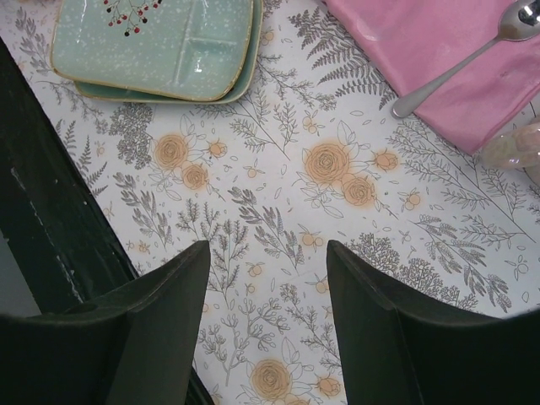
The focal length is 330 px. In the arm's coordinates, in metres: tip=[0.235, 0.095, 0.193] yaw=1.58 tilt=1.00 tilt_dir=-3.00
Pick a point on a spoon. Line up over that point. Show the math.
Spoon: pixel (520, 20)
Where the gripper would land: (307, 247)
Error right in the picture ≈ 0.190 m
Error up in the picture ≈ 0.194 m
Picture right, in the arm's axes = (cos(yaw), sin(yaw)) = (cos(1.58), sin(1.58)) = (-0.009, 1.000)
Picture up, in the arm's axes = (-sin(yaw), cos(yaw)) = (-1.000, -0.009)
Move = error right · picture right + error up · picture up = 0.190 · (-0.009, 1.000) + 0.194 · (-1.000, -0.009) = (-0.196, 0.188) m
Target = tip + move = (0.235, 0.095) + (-0.196, 0.188) = (0.039, 0.283) m
Distance to move = √((-0.196)² + 0.188²) = 0.272 m
Already lined up (within 0.02 m)? 0.272 ≥ 0.02, so no
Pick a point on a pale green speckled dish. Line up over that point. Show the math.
Pale green speckled dish: pixel (171, 48)
Where the gripper would land: (307, 247)
Error right in the picture ≈ -0.138 m
Error up in the picture ≈ 0.209 m
Picture right, in the arm's axes = (cos(yaw), sin(yaw)) = (cos(1.58), sin(1.58)) = (-0.009, 1.000)
Picture up, in the arm's axes = (-sin(yaw), cos(yaw)) = (-1.000, -0.009)
Move = error right · picture right + error up · picture up = -0.138 · (-0.009, 1.000) + 0.209 · (-1.000, -0.009) = (-0.208, -0.140) m
Target = tip + move = (0.235, 0.095) + (-0.208, -0.140) = (0.027, -0.045) m
Distance to move = √((-0.208)² + (-0.140)²) = 0.251 m
Already lined up (within 0.02 m)? 0.251 ≥ 0.02, so no
